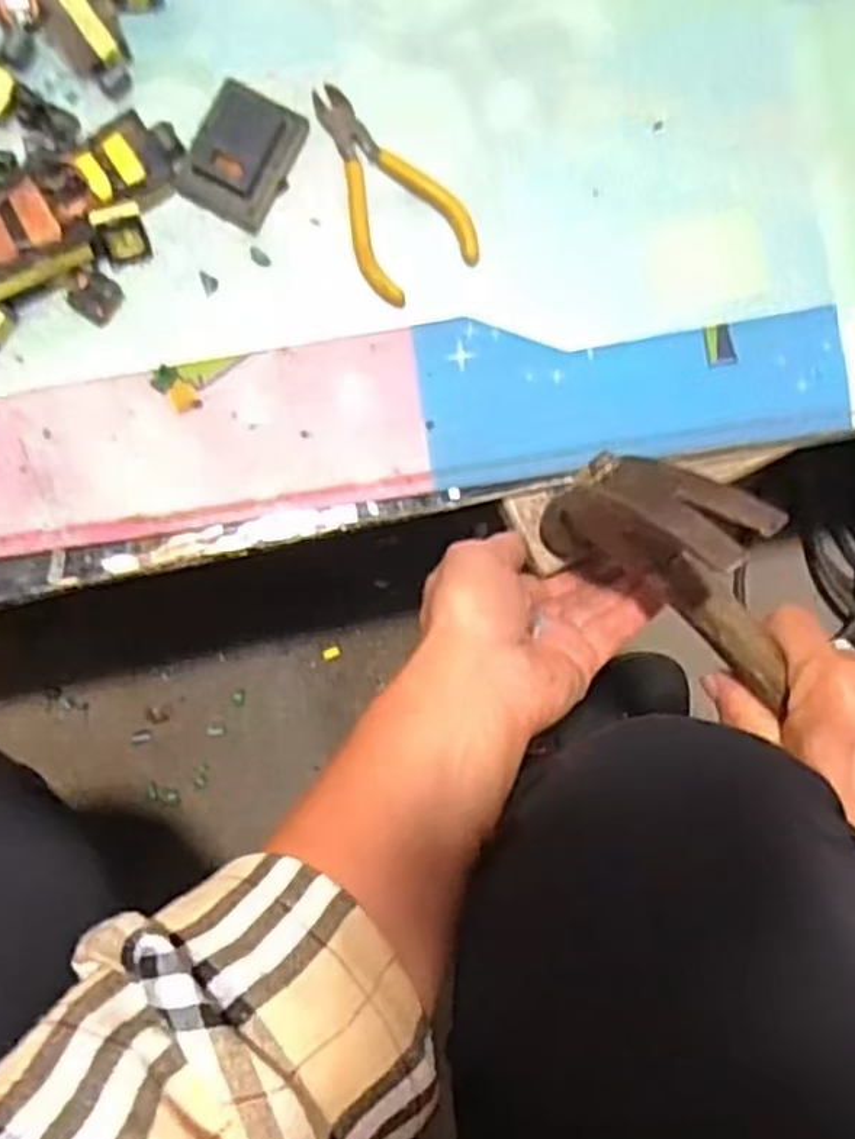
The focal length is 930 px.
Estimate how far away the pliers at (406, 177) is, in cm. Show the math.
Opposite edges: (313, 92), (476, 265)
Physical span parallel to the image plane ≈ 11.1 cm
Span in pixels = √((476 - 313)² + (265 - 92)²) = 238 px
Distance = focal length · physical span / span in pixels = 930 · 11.1 / 238 = 43.4 cm
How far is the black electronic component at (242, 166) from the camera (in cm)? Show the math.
Opposite edges: (272, 99), (211, 213)
Physical span parallel to the image plane ≈ 5.9 cm
Span in pixels = √((272 - 211)² + (213 - 99)²) = 129 px
Distance = focal length · physical span / span in pixels = 930 · 5.9 / 129 = 42.5 cm
